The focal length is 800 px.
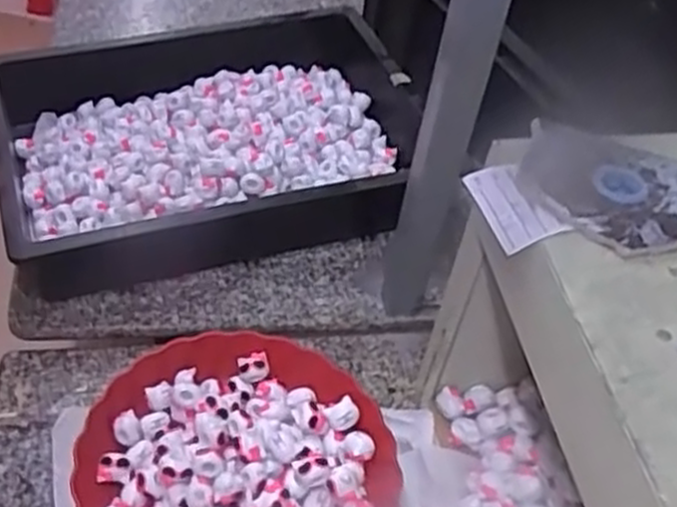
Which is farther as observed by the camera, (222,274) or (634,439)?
(222,274)

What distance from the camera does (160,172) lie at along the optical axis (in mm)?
817

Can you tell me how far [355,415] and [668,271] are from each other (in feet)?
0.956

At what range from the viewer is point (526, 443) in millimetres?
647

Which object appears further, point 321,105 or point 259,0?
point 259,0

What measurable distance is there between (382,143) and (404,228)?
0.733ft

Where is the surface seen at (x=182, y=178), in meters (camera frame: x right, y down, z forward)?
(-0.163, -0.078, 0.815)

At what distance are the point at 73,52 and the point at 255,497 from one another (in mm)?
571

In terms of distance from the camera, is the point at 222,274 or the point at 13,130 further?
the point at 13,130

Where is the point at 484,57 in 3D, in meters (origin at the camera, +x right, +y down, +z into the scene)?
(0.100, -0.139, 0.582)

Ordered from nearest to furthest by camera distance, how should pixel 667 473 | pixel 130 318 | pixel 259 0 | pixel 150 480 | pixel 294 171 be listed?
pixel 667 473 → pixel 150 480 → pixel 130 318 → pixel 294 171 → pixel 259 0

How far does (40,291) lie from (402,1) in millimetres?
554

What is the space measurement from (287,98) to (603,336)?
580 mm

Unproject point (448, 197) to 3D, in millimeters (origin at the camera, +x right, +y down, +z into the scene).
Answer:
(88, -47, 685)

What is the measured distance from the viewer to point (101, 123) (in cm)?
88.1

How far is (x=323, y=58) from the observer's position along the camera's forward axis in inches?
40.14

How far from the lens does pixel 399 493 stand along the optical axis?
62.6 centimetres

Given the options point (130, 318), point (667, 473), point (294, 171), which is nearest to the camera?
point (667, 473)

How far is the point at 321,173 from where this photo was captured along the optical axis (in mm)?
849

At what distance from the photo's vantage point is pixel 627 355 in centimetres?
41.5

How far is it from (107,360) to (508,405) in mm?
353

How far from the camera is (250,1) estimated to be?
3.870ft

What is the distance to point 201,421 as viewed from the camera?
0.627 meters
